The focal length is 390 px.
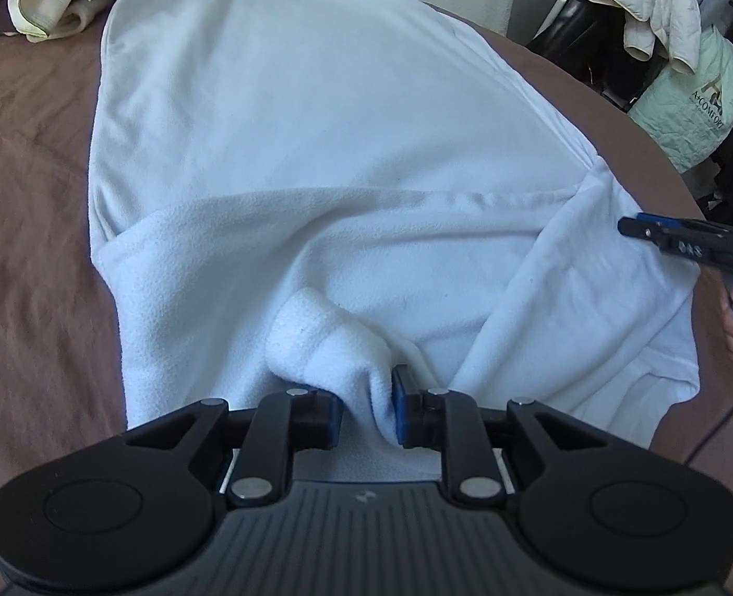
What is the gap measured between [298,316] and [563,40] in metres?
1.11

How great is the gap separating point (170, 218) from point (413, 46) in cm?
35.9

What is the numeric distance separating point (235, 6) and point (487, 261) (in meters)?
0.36

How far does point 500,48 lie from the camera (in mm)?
513

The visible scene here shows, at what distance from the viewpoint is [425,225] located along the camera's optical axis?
213 mm

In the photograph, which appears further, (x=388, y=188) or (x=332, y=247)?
(x=388, y=188)

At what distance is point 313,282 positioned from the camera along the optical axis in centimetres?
17.1

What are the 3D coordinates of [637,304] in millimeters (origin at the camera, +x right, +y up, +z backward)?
(221, -6, -262)

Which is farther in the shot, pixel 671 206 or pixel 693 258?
pixel 671 206

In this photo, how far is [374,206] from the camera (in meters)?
0.20

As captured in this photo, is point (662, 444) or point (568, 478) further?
point (662, 444)

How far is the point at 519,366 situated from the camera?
0.617 ft

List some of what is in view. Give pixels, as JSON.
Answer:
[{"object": "brown sheet", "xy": [19, 222]}]

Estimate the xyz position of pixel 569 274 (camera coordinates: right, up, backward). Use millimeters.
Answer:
(140, 16, -242)

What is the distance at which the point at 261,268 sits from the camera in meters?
0.16

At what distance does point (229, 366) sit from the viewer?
13.8 cm

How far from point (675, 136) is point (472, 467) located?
4.382ft

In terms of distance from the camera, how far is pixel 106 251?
5.07 inches
